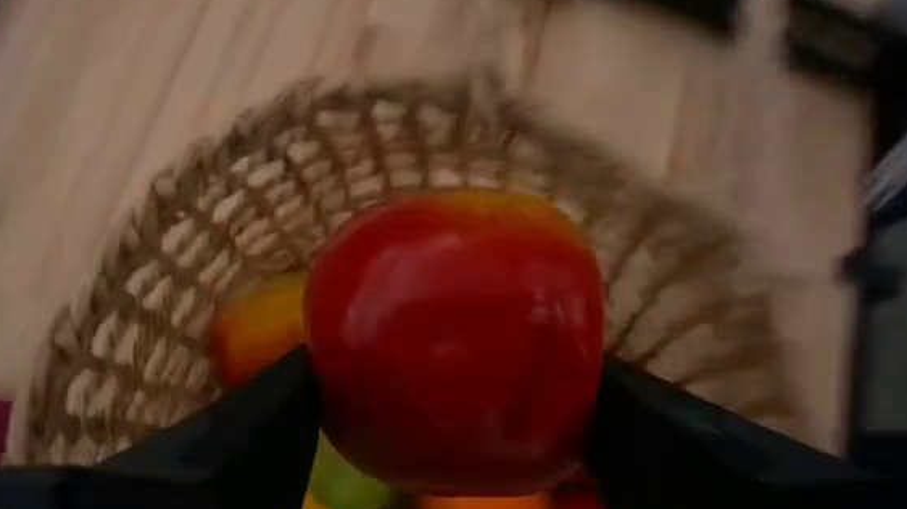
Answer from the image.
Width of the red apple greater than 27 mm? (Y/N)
Y
